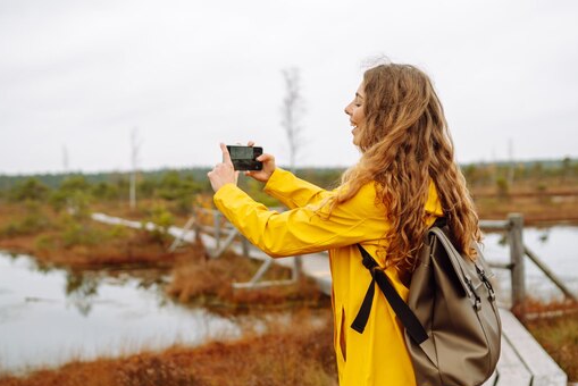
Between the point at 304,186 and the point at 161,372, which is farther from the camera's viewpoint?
the point at 161,372

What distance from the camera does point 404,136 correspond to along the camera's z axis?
1.64m

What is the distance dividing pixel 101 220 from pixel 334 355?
25119 mm

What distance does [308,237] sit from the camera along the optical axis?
1.63 meters

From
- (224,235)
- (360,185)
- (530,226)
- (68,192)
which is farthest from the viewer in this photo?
(68,192)

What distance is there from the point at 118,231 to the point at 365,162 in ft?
54.7

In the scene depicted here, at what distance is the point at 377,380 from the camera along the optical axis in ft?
5.33

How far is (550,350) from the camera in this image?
188 inches

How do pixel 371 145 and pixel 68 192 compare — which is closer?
pixel 371 145

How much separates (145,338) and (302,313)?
7.67 feet

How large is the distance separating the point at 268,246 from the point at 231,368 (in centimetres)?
400

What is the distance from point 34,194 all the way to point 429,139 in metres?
40.9

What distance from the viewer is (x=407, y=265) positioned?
168 cm

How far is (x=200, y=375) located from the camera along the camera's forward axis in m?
4.84

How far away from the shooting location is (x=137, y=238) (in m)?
17.0

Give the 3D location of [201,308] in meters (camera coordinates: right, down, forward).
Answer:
(-1.58, 2.09, 9.84)

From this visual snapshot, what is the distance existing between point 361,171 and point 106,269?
14291mm

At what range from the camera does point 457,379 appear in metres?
1.57

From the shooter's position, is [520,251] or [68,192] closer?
[520,251]

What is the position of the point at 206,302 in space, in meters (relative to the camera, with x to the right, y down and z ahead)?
(-1.56, 2.06, 10.22)

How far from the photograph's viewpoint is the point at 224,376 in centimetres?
492

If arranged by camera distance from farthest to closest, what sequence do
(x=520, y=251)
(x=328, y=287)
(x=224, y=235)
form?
(x=224, y=235) → (x=328, y=287) → (x=520, y=251)

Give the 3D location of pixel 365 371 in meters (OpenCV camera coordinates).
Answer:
(0.23, 0.54, 1.62)
